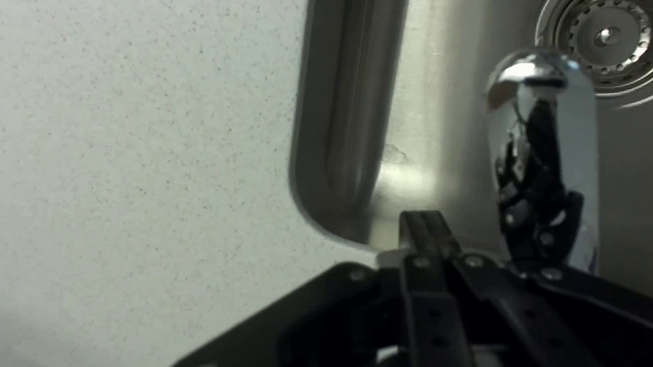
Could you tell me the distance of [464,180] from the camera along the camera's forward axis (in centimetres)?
41.6

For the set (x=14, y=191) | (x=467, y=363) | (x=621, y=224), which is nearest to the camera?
(x=467, y=363)

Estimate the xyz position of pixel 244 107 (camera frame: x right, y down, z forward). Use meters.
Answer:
(-0.053, -0.050, 0.304)

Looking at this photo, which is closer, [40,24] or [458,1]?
[40,24]

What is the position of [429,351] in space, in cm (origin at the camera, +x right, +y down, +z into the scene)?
(1.9, 3.1, 8.6)

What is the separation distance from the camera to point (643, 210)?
0.37 meters

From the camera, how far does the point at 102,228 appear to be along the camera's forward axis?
37.6cm

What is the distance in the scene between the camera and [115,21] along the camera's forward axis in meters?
0.33

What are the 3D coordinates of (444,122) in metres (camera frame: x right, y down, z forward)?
(0.106, -0.055, 0.414)

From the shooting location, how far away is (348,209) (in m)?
0.40

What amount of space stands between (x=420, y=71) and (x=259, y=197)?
0.19m

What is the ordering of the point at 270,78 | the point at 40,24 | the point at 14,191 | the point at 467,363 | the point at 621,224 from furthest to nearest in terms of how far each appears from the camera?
the point at 14,191
the point at 621,224
the point at 40,24
the point at 270,78
the point at 467,363

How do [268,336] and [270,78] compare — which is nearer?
[268,336]

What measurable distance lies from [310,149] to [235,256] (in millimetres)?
94

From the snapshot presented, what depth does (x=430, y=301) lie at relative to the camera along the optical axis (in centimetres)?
10.2

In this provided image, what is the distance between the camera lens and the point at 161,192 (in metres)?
0.35

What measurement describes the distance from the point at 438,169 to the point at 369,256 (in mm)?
156

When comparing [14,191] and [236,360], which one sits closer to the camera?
[236,360]

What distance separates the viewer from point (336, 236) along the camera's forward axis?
311 millimetres

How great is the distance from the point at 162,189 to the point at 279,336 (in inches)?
10.74

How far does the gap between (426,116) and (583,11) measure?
0.15 m

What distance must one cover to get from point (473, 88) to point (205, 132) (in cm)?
23.1

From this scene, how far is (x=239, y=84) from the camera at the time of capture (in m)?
0.30
